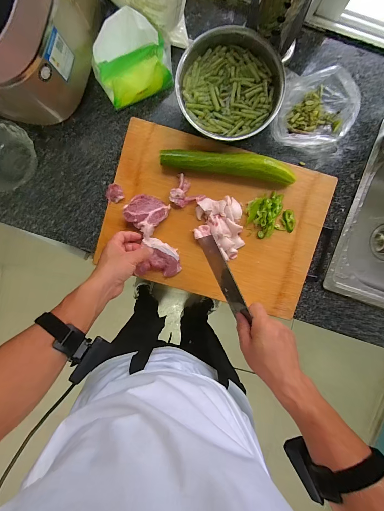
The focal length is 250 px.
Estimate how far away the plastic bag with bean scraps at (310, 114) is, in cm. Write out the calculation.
Edges: (279, 110), (359, 110)
True size ≈ 15.8 cm
Apparent size = 359 - 279 = 80 px
Depth = focal length × true size / apparent size = 250 × 15.8 / 80 = 49.4 cm
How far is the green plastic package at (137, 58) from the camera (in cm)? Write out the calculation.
Edges: (105, 19), (154, 95)
True size ≈ 17.2 cm
Apparent size = √((154 - 105)² + (95 - 19)²) = 90 px
Depth = focal length × true size / apparent size = 250 × 17.2 / 90 = 47.8 cm
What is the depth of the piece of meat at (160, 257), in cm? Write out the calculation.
Edges: (135, 269), (181, 269)
True size ≈ 9.3 cm
Apparent size = 181 - 135 = 46 px
Depth = focal length × true size / apparent size = 250 × 9.3 / 46 = 50.5 cm
